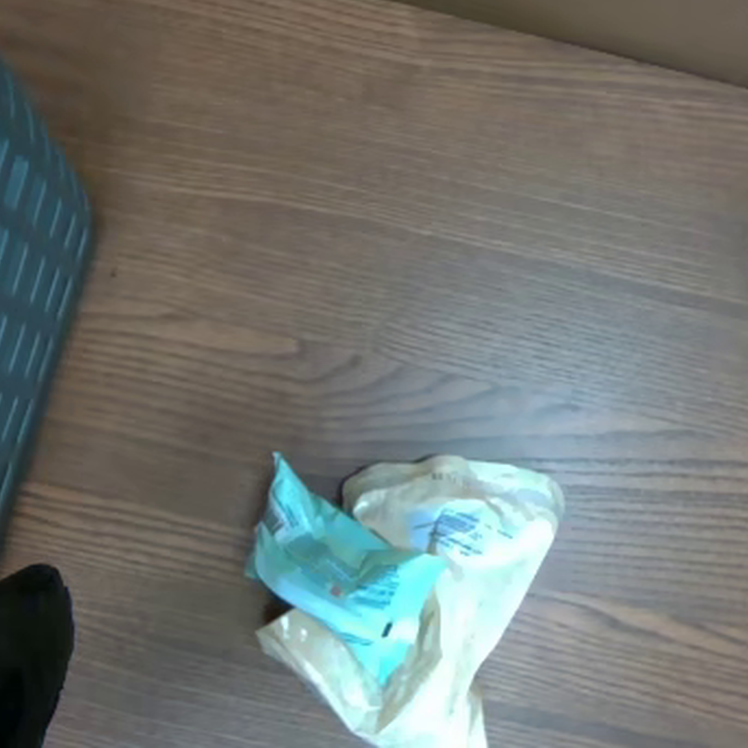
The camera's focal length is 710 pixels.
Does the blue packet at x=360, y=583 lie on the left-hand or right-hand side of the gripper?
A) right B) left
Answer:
B
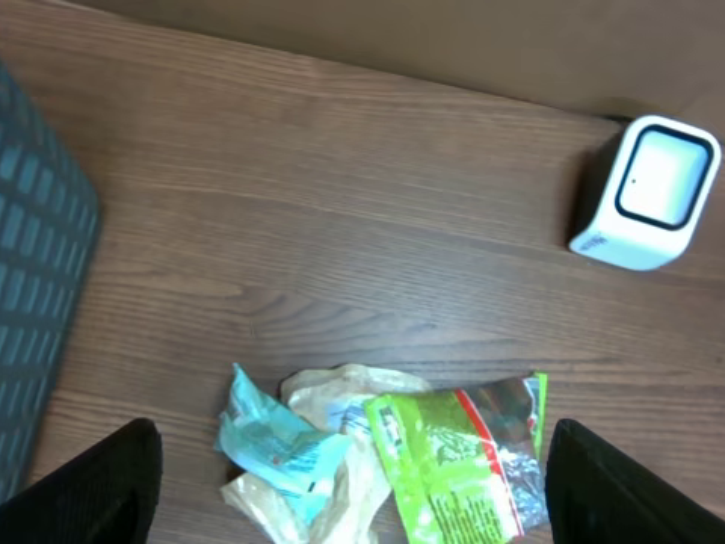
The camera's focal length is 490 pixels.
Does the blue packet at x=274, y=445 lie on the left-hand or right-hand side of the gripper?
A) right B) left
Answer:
B
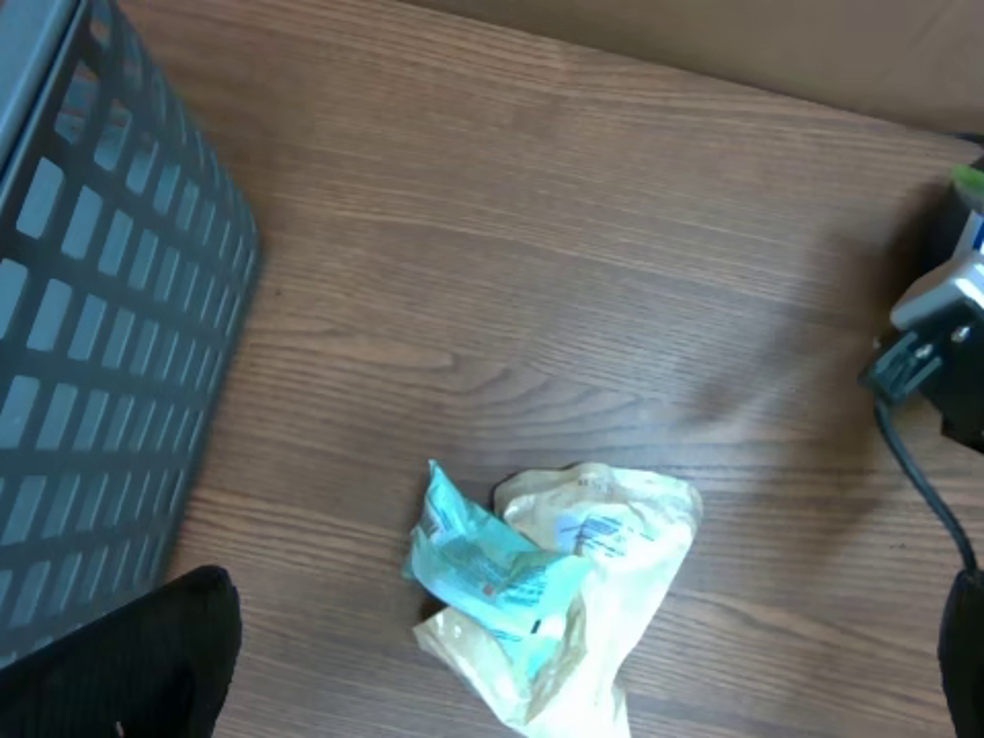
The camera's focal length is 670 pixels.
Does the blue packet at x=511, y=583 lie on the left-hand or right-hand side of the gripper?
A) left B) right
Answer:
A
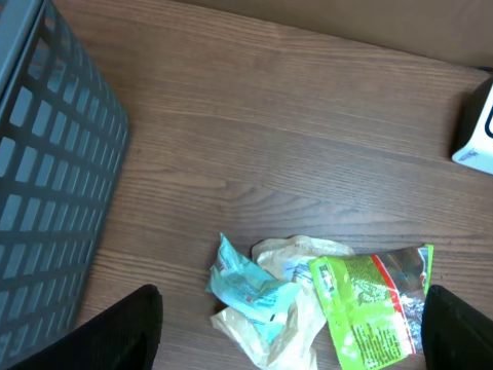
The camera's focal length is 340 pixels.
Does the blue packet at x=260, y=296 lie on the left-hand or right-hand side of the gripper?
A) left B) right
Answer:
A
